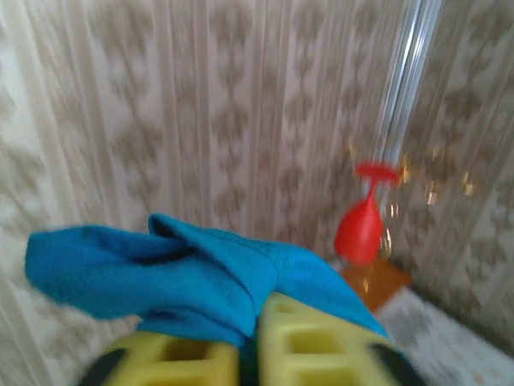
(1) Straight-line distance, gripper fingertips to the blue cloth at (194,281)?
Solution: 28 millimetres
